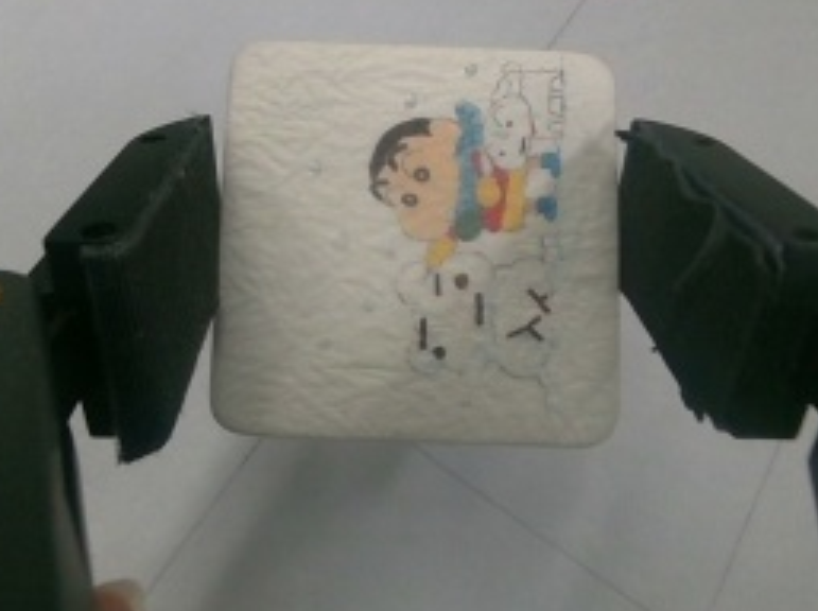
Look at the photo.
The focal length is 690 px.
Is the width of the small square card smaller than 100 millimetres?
Yes.
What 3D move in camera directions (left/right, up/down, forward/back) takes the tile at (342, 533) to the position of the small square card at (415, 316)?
Right by 12 millimetres; up by 48 millimetres; back by 45 millimetres.
